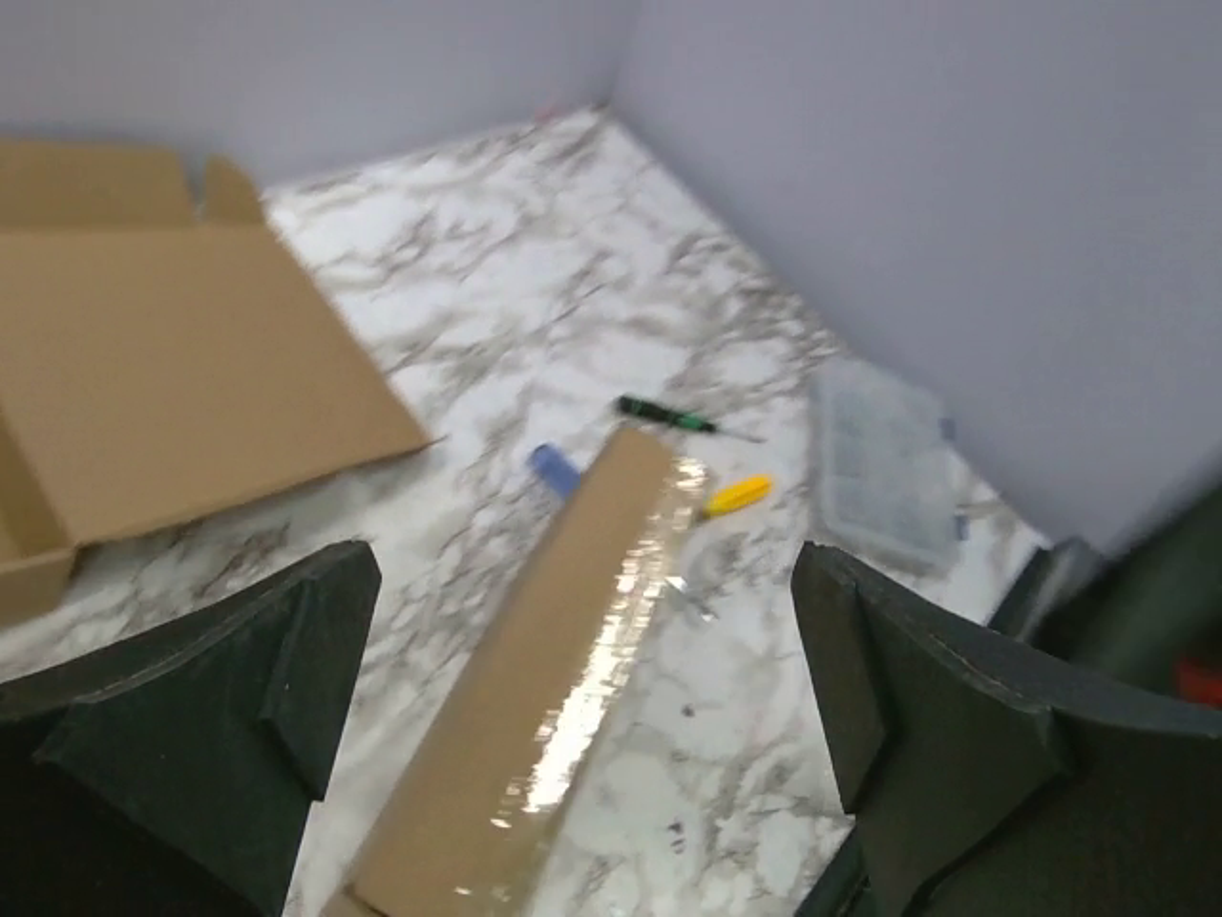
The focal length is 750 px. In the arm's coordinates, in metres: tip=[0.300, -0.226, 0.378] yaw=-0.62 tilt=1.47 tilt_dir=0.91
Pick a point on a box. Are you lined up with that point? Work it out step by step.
Box: at (464, 831)
Going straight down, the gripper lands at: (435, 764)
Gap right in the image ≈ 0.015 m
Gap up in the image ≈ -0.024 m
Image right, in the arm's axes = (cos(yaw), sin(yaw)) = (cos(-0.62), sin(-0.62)) = (0.814, -0.581)
Image up, in the arm's axes = (-sin(yaw), cos(yaw)) = (0.581, 0.814)
Move = gap right × image right + gap up × image up = 0.015 × (0.814, -0.581) + (-0.024) × (0.581, 0.814) = (-0.002, -0.028) m
Target = tip + move = (0.300, -0.226) + (-0.002, -0.028) = (0.298, -0.254) m
Length of the move = √((-0.002)² + (-0.028)²) = 0.028 m
Lined up (within 0.02 m)? 0.028 ≥ 0.02, so no
